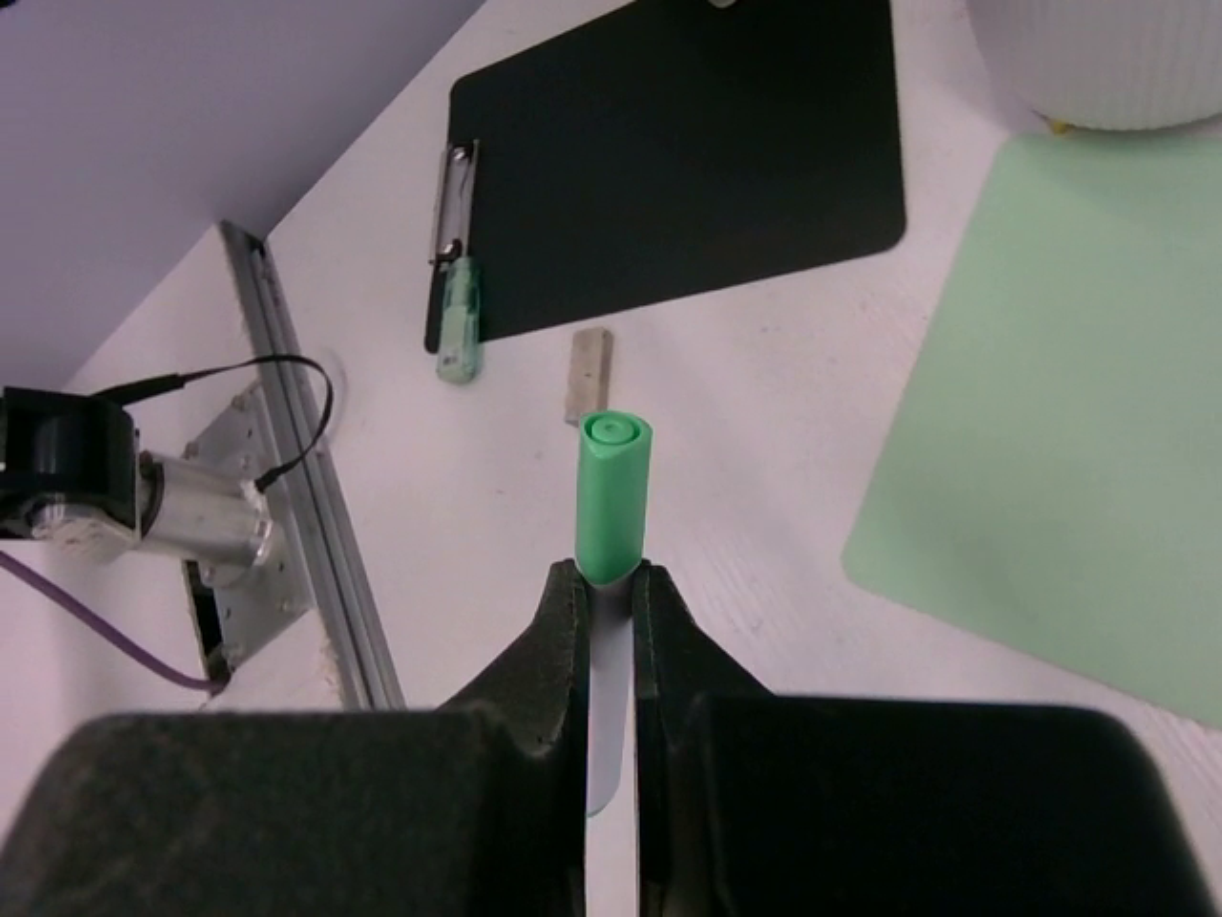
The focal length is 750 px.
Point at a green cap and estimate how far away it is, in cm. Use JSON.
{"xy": [617, 440], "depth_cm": 11.7}
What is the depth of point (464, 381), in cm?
46.9
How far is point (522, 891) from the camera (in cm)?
5.3
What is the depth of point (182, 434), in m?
0.605
